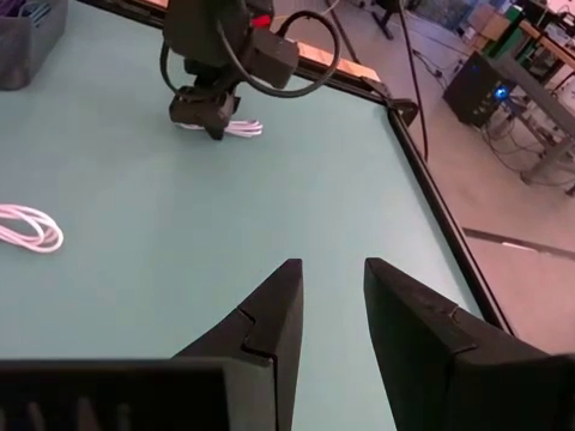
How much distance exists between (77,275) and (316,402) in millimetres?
202

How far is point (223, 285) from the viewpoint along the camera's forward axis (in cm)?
33.4

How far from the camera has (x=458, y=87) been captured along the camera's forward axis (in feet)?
10.82

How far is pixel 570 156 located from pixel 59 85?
3480 mm

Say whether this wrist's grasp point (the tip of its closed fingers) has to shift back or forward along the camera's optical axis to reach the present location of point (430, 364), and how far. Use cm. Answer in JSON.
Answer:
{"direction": "back", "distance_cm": 4.4}

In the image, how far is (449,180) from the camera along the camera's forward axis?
97.38 inches

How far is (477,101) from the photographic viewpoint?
313.3cm

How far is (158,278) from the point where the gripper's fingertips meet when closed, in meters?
0.24

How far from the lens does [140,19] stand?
576 mm

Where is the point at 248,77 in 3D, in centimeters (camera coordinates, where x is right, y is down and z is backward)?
(-3.5, -12.5, -35.3)

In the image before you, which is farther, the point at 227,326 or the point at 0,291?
the point at 0,291

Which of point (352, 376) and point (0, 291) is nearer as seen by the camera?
point (0, 291)

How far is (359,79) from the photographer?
74.1 centimetres

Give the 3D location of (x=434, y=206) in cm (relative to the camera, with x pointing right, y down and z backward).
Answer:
(20.9, -1.3, -54.5)

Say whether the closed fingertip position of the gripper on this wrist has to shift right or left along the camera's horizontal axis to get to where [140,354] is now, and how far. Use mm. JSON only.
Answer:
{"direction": "left", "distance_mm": 116}

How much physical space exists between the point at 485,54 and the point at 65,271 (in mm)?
3862

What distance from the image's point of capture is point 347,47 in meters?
3.20

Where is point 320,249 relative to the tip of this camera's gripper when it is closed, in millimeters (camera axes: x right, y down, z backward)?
(19, 18, -298)

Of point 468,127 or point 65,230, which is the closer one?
point 65,230

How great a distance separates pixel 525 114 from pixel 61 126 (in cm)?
382.7

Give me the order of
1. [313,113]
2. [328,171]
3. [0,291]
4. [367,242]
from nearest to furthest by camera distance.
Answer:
[0,291] → [367,242] → [328,171] → [313,113]

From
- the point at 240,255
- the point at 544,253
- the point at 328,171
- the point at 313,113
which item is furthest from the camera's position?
the point at 544,253

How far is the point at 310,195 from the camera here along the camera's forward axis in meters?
0.46

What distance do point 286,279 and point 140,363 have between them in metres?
0.05

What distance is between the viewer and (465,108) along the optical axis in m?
3.23

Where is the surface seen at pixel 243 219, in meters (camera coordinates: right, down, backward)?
(-0.043, 0.004, -0.394)

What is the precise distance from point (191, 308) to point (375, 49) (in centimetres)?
383.5
